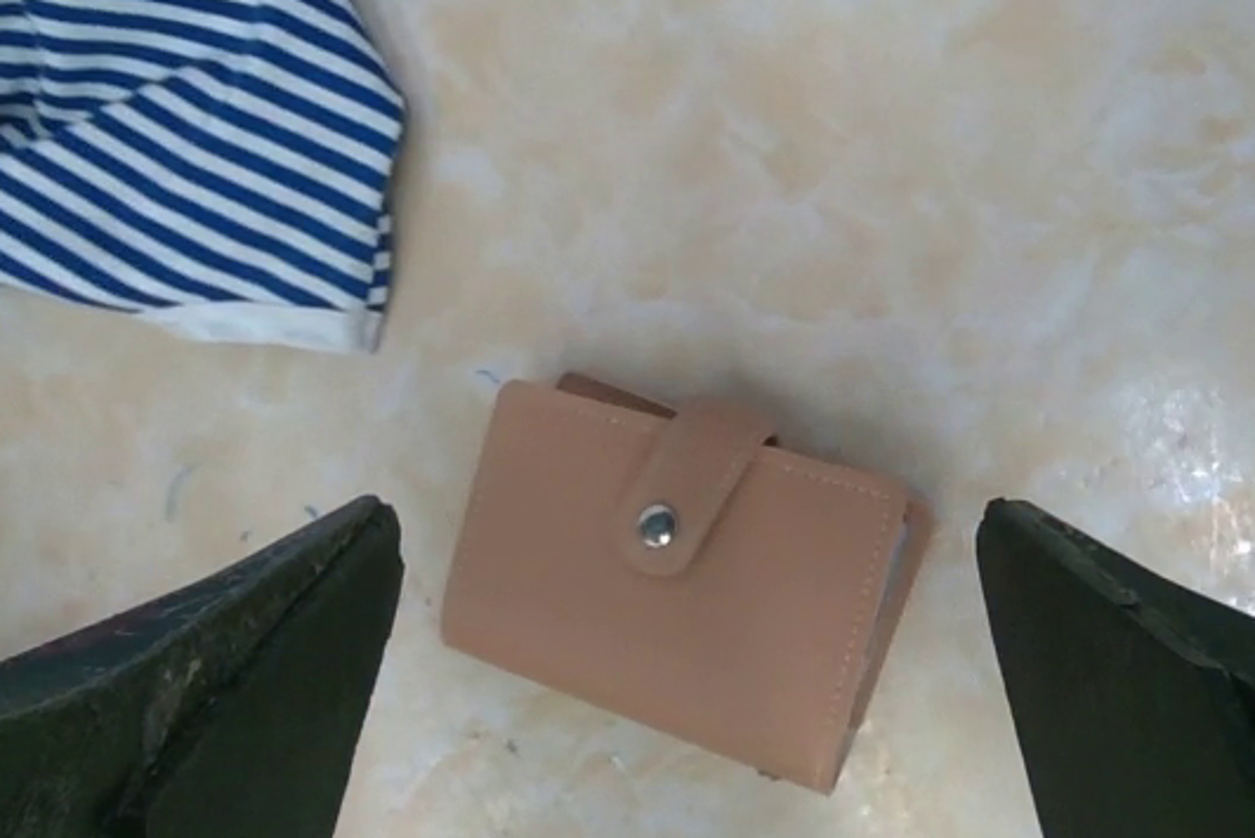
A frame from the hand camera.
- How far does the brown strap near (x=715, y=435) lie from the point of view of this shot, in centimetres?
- approximately 24 cm
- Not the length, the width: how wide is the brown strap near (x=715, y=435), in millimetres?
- approximately 21 mm
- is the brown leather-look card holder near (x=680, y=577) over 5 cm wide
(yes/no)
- yes
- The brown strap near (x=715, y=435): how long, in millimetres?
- approximately 45 mm
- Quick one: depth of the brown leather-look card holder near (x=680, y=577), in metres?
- approximately 0.24 m
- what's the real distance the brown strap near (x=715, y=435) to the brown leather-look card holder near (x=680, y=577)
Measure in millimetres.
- approximately 35 mm
